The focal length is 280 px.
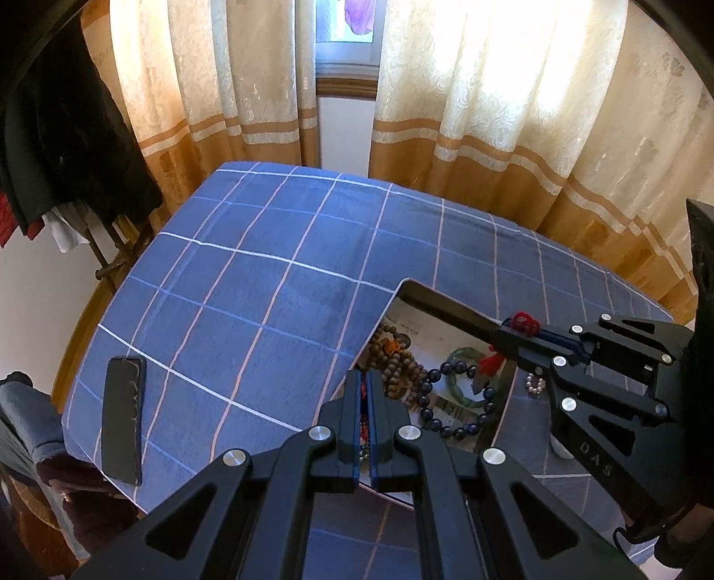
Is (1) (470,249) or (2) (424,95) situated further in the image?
(2) (424,95)

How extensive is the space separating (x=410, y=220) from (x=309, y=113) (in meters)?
0.523

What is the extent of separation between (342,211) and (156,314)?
0.304m

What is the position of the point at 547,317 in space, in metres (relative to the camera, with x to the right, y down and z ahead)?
(0.268, 0.015, 0.325)

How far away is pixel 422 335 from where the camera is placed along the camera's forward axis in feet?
0.989

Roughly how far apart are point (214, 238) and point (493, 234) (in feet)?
1.399

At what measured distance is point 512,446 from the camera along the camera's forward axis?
239 mm

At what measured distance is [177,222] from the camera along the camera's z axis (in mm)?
374

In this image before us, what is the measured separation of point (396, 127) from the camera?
0.593 m

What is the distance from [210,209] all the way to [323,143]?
0.552 m

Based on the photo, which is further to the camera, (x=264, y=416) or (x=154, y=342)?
(x=154, y=342)

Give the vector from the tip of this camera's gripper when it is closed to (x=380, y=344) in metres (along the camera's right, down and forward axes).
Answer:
(0.021, 0.001, 0.135)

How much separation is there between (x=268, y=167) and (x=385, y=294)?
350mm

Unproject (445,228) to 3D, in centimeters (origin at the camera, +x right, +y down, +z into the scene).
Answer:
(12.8, -11.8, 38.5)

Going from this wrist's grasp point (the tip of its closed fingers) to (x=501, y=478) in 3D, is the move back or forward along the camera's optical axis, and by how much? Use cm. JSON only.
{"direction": "back", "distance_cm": 7.9}

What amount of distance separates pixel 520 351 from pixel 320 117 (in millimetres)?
853

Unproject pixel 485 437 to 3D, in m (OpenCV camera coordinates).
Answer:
(0.124, 0.128, 0.228)

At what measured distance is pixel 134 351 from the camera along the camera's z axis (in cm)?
26.2

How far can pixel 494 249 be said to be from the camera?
0.373 m

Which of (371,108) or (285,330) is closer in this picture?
(285,330)

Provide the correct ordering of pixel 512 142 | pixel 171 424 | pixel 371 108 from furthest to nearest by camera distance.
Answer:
pixel 371 108
pixel 512 142
pixel 171 424

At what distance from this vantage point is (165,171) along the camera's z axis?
0.721 meters

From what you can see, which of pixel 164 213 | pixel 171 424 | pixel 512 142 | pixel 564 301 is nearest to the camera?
pixel 171 424

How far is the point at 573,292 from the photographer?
35.0cm

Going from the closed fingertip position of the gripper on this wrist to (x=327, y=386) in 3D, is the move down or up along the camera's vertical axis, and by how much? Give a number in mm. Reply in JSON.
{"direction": "down", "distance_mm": 45}

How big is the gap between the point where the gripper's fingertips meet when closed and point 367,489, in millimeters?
160

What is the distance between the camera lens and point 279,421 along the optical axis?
0.245 m
